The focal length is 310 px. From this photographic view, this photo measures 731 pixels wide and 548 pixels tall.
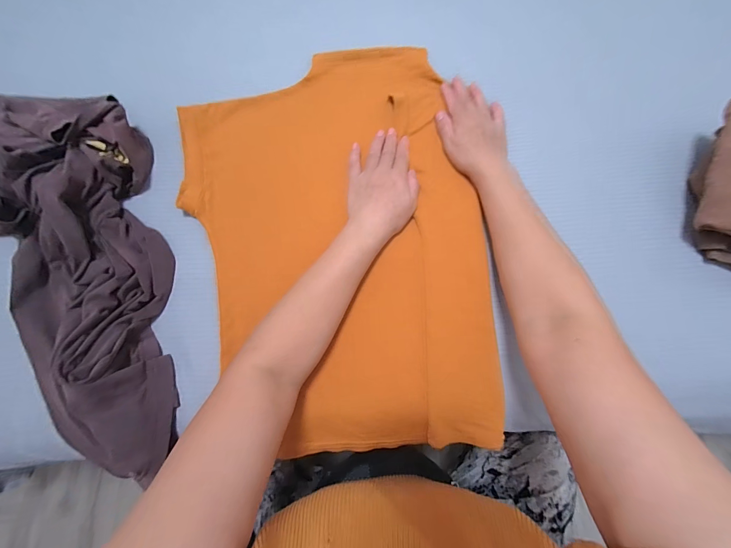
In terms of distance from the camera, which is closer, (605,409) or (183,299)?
(605,409)

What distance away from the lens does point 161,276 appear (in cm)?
37.9

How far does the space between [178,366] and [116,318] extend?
8.6cm

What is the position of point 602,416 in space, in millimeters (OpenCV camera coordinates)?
(164, 99, 212)

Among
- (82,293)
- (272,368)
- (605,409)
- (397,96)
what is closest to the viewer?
(605,409)

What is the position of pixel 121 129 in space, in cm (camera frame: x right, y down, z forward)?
(-29.9, -17.7, 37.7)

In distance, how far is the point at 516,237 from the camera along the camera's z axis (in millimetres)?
349

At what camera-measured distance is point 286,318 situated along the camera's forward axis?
1.068 ft

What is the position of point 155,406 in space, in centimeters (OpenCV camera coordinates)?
(-23.5, 14.8, 34.3)

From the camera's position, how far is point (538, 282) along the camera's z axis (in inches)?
12.50

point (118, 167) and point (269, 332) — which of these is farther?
point (118, 167)

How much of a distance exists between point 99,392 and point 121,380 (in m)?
0.019

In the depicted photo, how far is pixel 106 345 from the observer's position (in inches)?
13.21

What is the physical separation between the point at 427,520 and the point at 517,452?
0.299 meters

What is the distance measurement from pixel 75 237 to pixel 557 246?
0.543m

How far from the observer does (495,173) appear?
37.8 cm

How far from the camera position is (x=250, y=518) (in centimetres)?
21.9

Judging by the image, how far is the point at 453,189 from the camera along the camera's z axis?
1.348 feet

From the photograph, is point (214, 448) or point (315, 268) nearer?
point (214, 448)

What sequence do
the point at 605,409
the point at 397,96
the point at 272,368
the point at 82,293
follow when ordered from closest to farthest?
the point at 605,409 < the point at 272,368 < the point at 82,293 < the point at 397,96

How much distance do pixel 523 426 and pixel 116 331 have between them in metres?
0.481

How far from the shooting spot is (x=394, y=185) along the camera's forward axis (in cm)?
38.3

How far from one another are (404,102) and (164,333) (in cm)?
43.6
